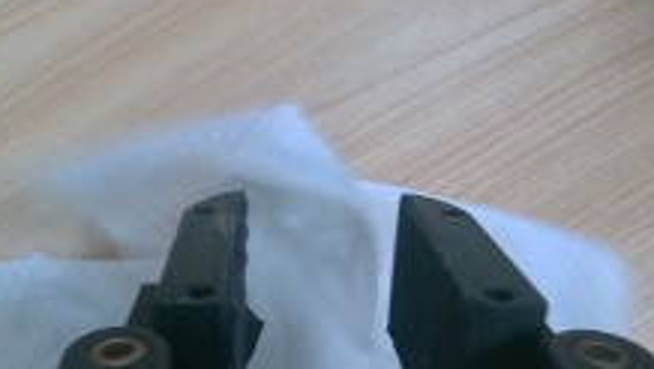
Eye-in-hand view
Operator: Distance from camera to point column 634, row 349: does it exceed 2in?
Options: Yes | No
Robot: Yes
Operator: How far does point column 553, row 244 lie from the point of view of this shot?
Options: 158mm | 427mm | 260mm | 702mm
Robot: 158mm
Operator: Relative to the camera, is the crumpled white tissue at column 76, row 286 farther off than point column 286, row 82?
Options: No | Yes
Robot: No
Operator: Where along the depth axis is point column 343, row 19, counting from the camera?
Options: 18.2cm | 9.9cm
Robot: 18.2cm
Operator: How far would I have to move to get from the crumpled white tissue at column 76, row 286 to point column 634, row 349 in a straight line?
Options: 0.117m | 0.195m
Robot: 0.117m
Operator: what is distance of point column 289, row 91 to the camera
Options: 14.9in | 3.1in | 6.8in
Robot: 6.8in
